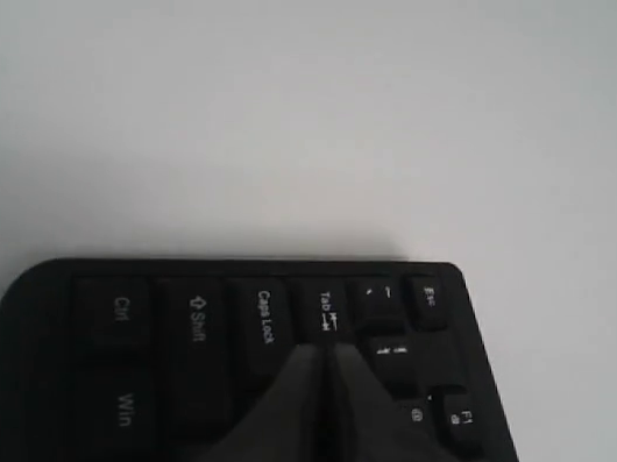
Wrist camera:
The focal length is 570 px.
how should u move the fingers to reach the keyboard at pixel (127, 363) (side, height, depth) 0.047 metres to the left, 0.001 metres up, 0.021 metres forward
